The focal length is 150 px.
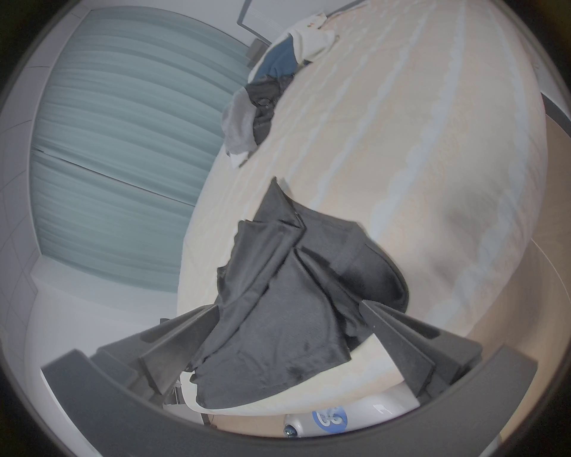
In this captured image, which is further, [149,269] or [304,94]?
[149,269]

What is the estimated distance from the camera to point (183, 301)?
0.715 metres

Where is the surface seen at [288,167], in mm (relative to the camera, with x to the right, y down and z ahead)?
(5, -96, 232)

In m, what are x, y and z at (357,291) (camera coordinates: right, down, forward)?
(0.056, 0.048, 0.107)

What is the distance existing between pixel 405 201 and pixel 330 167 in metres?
0.091

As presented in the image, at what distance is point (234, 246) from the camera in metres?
0.291

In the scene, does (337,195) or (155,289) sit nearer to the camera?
(337,195)

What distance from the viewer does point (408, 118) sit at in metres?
0.099

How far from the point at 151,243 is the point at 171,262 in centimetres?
41.7

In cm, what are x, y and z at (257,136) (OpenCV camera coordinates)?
(-6.8, -22.7, 34.5)

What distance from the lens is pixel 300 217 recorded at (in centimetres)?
18.1

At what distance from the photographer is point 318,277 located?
0.443 feet

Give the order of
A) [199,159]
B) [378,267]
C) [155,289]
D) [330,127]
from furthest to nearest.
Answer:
[155,289], [199,159], [330,127], [378,267]

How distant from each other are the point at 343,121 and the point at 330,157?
5.6 cm

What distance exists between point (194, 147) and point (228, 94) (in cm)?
61.9

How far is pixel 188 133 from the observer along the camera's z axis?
3.866 ft

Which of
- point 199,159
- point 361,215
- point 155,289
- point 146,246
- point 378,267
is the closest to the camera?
point 378,267

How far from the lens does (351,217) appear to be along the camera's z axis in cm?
13.0

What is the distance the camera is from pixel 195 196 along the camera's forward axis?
60.41 inches

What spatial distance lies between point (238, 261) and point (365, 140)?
10.20 inches

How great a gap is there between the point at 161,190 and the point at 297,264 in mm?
1827

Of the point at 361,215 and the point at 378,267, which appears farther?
the point at 361,215

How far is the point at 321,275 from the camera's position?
13.3 centimetres
